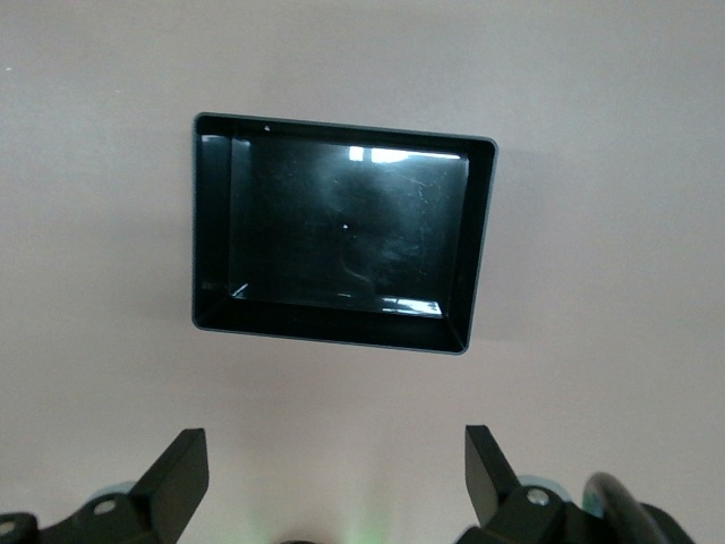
the point at (326, 59) camera depth (inches)	21.1
camera range to the point at (620, 53) (inches)	20.4
the point at (380, 159) z distance from camera (inches)	22.0
estimated depth of the point at (446, 227) (inches)	22.6
the point at (341, 269) distance from viewpoint (inches)	23.4
